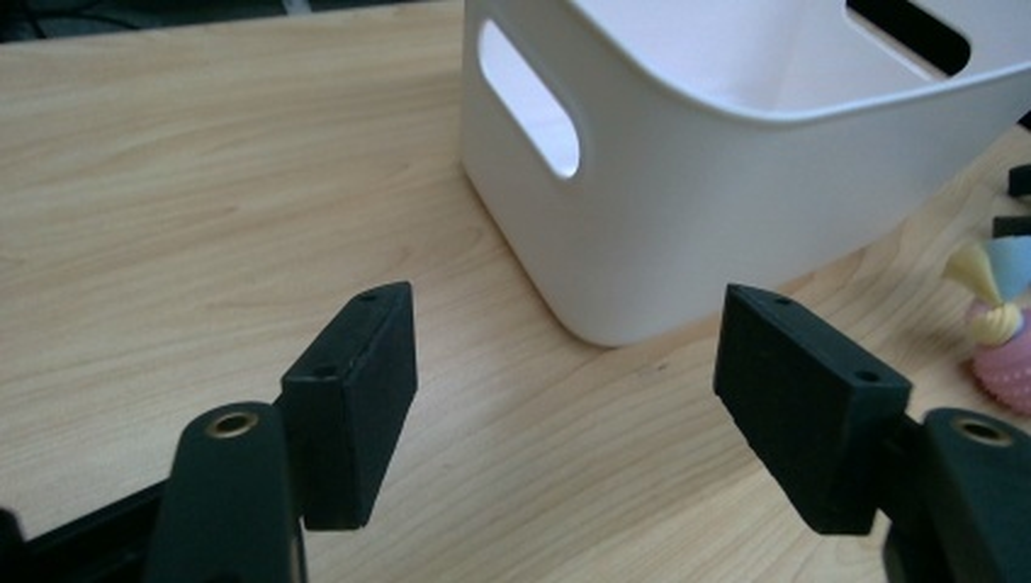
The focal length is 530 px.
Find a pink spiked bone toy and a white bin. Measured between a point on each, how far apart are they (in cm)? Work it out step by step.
Pink spiked bone toy: pixel (990, 265), depth ≈ 26.6 cm
White bin: pixel (706, 139), depth ≈ 15.1 cm
Gap across the image ≈ 19.0 cm
Depth gap = 26.6 - 15.1 = 11.5 cm
Straight-line distance = sqrt(gap across the image^2 + depth gap^2) = sqrt(19.0^2 + 11.5^2) = 22.2 cm
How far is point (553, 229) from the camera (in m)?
0.228
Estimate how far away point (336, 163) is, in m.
0.308
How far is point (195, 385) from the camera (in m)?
0.222
